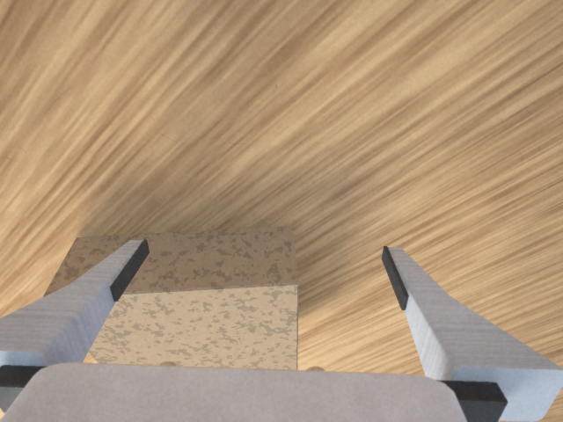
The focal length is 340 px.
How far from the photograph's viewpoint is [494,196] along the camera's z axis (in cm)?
17.2

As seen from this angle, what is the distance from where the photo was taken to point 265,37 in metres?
0.118

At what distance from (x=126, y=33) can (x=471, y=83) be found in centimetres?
12.9

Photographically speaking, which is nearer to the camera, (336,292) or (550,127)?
(550,127)

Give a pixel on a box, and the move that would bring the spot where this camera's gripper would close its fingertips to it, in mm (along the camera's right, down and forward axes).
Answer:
(199, 299), offset (-30, 24, 9)

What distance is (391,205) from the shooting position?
173mm

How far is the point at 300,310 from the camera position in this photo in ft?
0.762

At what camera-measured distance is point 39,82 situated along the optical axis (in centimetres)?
12.4

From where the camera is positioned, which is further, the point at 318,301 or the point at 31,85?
the point at 318,301

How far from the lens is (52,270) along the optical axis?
0.192 m

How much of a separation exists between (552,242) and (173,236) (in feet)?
0.708

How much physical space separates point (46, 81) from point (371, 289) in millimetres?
200

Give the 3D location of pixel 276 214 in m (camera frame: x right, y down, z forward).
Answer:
(-0.002, 0.002, 0.173)

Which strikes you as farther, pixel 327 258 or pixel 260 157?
pixel 327 258

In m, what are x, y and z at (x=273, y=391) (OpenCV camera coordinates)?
(-0.002, 0.037, 0.069)

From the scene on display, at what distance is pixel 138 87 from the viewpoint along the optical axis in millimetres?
127

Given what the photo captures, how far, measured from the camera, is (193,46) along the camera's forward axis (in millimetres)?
119

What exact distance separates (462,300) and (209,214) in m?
0.183
